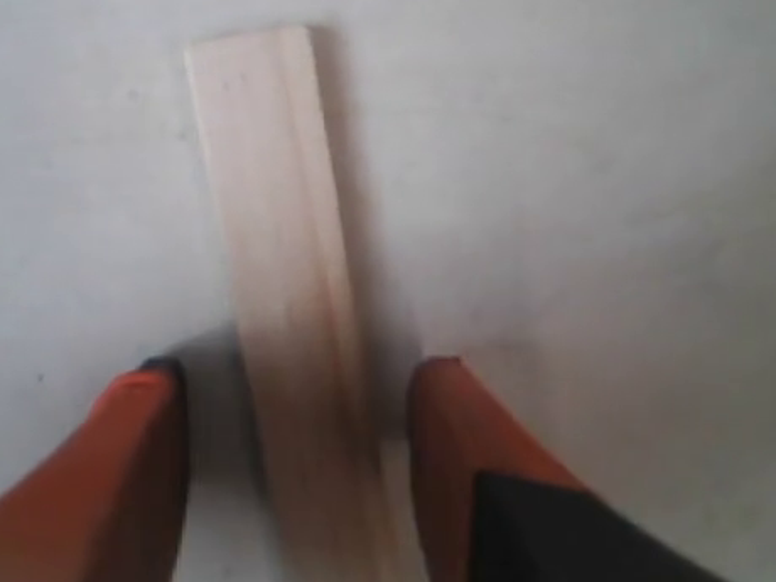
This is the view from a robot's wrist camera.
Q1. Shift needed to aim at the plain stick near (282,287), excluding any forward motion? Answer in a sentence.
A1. Centering the claw on the plain stick near (282,287) means moving it 0.1 inches to the left and 0.8 inches up.

